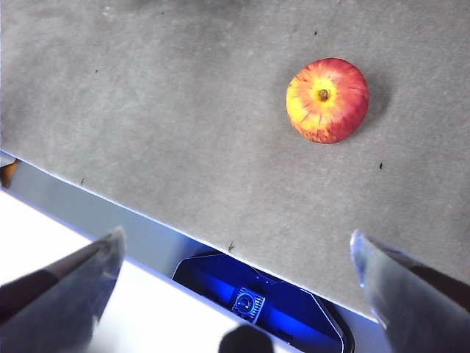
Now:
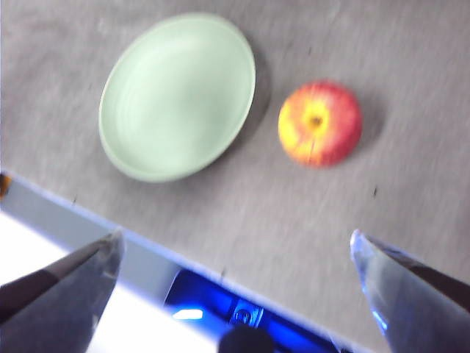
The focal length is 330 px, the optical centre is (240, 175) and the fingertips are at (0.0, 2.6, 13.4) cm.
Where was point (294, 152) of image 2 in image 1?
[301, 127]
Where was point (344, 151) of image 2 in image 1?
[350, 126]
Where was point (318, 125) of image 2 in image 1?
[325, 100]
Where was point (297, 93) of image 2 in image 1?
[305, 69]
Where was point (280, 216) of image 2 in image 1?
[287, 191]
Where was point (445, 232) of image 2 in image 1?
[448, 203]
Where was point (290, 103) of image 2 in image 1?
[297, 79]
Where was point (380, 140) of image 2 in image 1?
[386, 115]
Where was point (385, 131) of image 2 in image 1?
[391, 106]
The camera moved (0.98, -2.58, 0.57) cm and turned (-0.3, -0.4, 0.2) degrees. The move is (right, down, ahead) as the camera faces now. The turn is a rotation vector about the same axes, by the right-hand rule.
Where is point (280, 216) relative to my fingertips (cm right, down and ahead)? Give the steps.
Same point in image 1: (287, 191)
Lens distortion: small
Without the rotation = (287, 191) rotated by (0.3, 0.4, -0.2) degrees = (289, 189)
Shift in y = 189 − 216 = -27 px
Pixels from centre = 189 − 175 = 14 px
Depth = (focal length × move down − pixels from centre × move ahead) / shift = (330 × (-2.58) − 14 × 0.57) / (-27) = (-851.4 − 7.98) / (-27) = -859.38 / (-27) = 31.8 cm
Right of the camera = (x − centre x) × depth / focal length = (280 − 240) × 31.8 / 330 = 3.9 cm
Down from the camera = (y − centre y) × depth / focal length = (216 − 175) × 31.8 / 330 = 4.0 cm
From the fingertips = (right, down, depth) − fingertips = (3.9, 4.0, 31.8) − (0.0, 2.6, 13.4) = (3.9, 1.4, 18.4) cm
If I closed now, would that point be between the fingertips? no
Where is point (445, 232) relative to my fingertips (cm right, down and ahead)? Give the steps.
Same point in image 1: (448, 203)
Lens distortion: small
Without the rotation = (448, 203) rotated by (0.3, 0.4, -0.2) degrees = (451, 201)
Shift in y = 201 − 232 = -31 px
Pixels from centre = 201 − 175 = 26 px
Depth = (focal length × move down − pixels from centre × move ahead) / shift = (330 × (-2.58) − 26 × 0.57) / (-31) = (-851.4 − 14.82) / (-31) = -866.22 / (-31) = 27.9 cm
Right of the camera ≈ 17.1 cm
Down from the camera ≈ 4.7 cm
From the fingertips = (right, down, depth) − fingertips = (17.1, 4.7, 27.9) − (0.0, 2.6, 13.4) = (17.1, 2.1, 14.5) cm
If I closed now, would that point be between the fingertips? no
